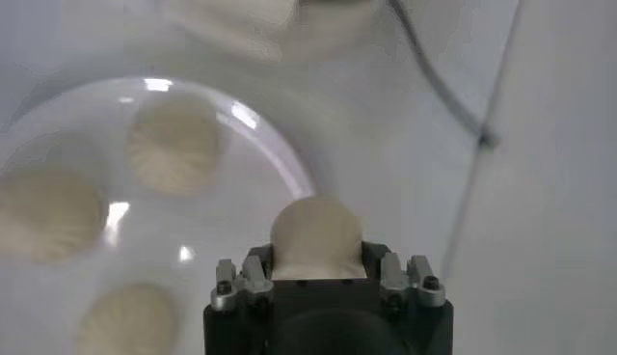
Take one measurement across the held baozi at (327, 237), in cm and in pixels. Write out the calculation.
Actual size ≈ 6.6 cm
Edges: (270, 239), (361, 236)
Apparent size = √((361 − 270)² + (239 − 236)²) = 91 px
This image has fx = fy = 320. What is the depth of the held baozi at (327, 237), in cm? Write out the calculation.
Depth = focal length × actual size ÷ apparent size = 320 × 6.6 ÷ 91 = 23.2 cm
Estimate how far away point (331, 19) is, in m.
0.363
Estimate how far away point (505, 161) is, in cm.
41.9
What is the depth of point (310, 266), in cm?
21.5
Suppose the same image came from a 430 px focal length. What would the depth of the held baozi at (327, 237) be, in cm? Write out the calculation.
Depth = focal length × actual size ÷ apparent size = 430 × 6.6 ÷ 91 = 31.2 cm
